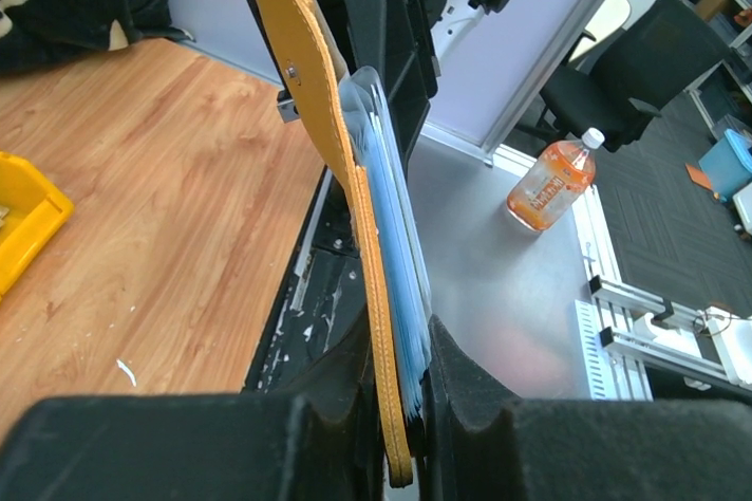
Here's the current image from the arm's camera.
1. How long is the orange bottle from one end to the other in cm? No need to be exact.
20 cm
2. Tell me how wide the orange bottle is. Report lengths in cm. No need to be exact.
9 cm
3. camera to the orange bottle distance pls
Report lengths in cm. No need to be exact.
77 cm
